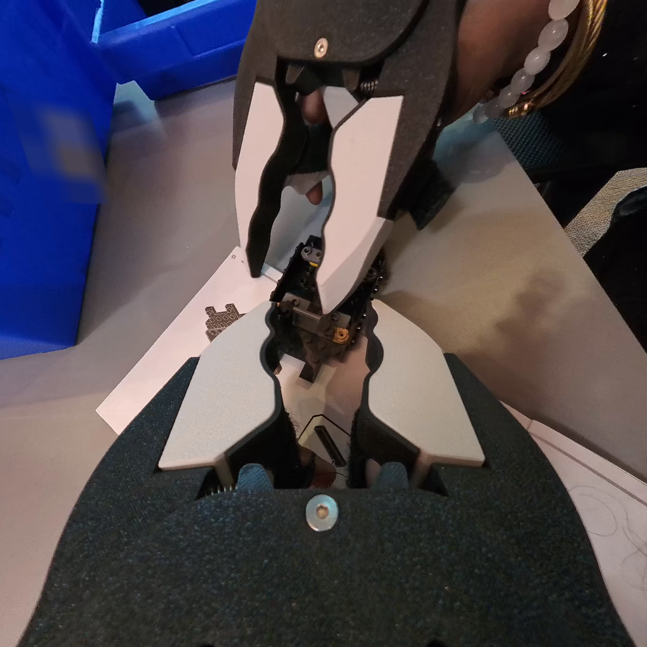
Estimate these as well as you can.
Range to the grey table near column 490, row 314? Reply in plain English.
As far as I can tell, the grey table near column 490, row 314 is 14.8 cm from the camera.
At what distance from the camera does the lego model near column 314, row 328 appear? Reply in plain English.
The depth of the lego model near column 314, row 328 is 14.6 cm.
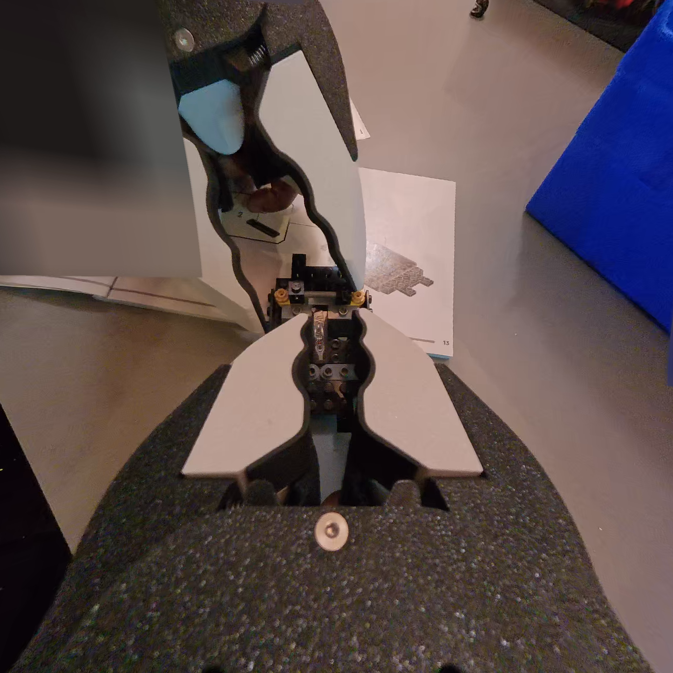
Range to the point at column 430, row 212? Reply in plain English.
As far as I can tell, the point at column 430, row 212 is 19.1 cm from the camera.
At what distance from the camera does the model near column 330, row 387 appear? Reply in plain English.
The depth of the model near column 330, row 387 is 13.7 cm.
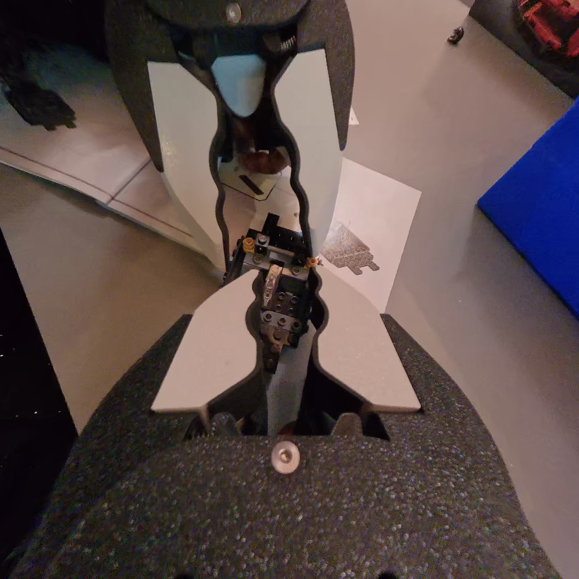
Range to the point at column 503, row 66? Reply in plain English.
As far as I can tell, the point at column 503, row 66 is 28.8 cm from the camera.
At what distance from the camera does the red model near column 551, row 28 appear? Reply in plain English.
The depth of the red model near column 551, row 28 is 26.9 cm.
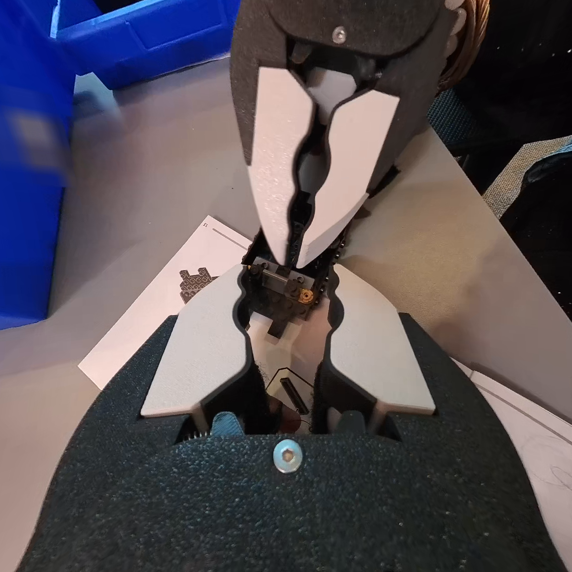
Range to the point at column 518, row 157? Reply in plain English.
As far as I can tell, the point at column 518, row 157 is 99.9 cm from the camera.
At what distance from the camera does the printed instruction sheet near column 186, row 277 appear? Reply in plain English.
The depth of the printed instruction sheet near column 186, row 277 is 17.0 cm.
